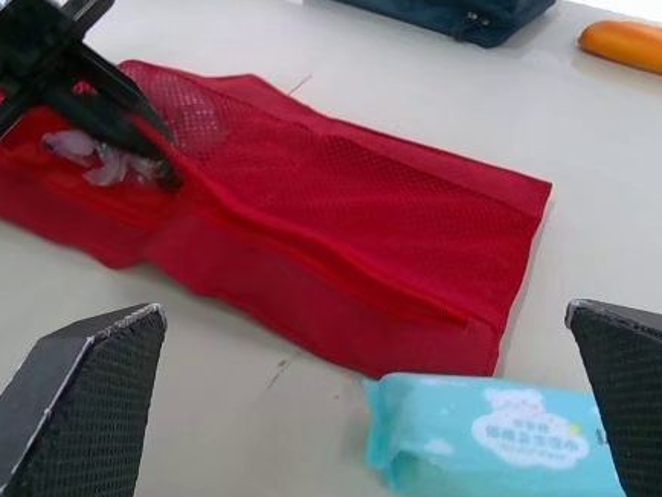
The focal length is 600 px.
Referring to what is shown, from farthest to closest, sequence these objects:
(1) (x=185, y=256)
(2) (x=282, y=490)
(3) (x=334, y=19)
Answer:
(3) (x=334, y=19), (1) (x=185, y=256), (2) (x=282, y=490)

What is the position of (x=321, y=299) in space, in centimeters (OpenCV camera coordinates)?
(-0.5, 2.3, 26.4)

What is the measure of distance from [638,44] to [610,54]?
0.022 metres

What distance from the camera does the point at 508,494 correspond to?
0.198 meters

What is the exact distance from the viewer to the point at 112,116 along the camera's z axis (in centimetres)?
31.7

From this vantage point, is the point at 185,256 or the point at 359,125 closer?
the point at 185,256

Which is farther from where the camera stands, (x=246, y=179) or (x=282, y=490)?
(x=246, y=179)

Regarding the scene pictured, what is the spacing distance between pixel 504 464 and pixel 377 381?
56 mm

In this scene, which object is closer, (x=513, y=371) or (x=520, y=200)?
(x=513, y=371)

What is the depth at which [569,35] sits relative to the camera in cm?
59.2

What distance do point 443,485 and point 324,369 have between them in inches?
2.76

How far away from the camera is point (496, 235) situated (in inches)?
12.56

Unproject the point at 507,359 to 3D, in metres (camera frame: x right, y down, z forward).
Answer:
(0.075, 0.048, 0.256)

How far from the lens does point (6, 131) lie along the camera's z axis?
308 millimetres

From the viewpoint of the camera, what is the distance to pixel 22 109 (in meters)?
0.309

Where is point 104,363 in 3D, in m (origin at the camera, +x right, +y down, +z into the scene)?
(-0.029, 0.015, 0.075)

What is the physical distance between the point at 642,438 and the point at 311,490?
14.3 centimetres

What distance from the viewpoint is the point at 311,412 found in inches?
9.02

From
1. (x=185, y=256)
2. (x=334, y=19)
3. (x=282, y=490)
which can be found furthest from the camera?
(x=334, y=19)

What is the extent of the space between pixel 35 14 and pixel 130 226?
0.376ft

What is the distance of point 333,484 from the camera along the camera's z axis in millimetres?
205

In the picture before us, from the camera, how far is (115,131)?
316 mm

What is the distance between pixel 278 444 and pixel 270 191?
151 mm
